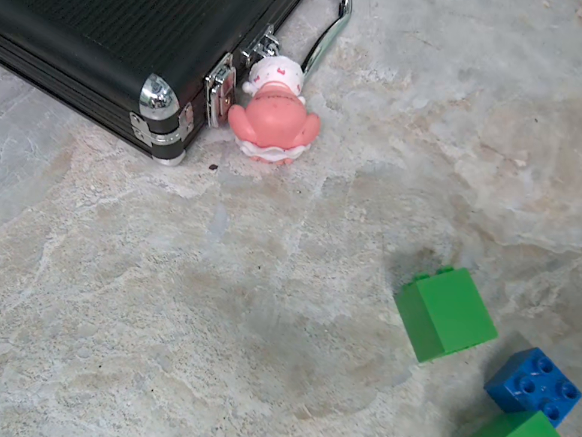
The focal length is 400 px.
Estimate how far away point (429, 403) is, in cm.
23.0
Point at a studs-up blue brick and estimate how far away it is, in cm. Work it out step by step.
Position in the image: (528, 385)
Opposite edges: (513, 412), (557, 368)
Size in pixels = √((557 − 513)² + (412 − 368)²) = 62 px
Physical size ≈ 3.4 cm
Distance = focal length × physical size / size in pixels = 400 × 3.4 / 62 = 21.9 cm
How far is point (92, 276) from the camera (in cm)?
24.1
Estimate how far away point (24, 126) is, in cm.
27.2
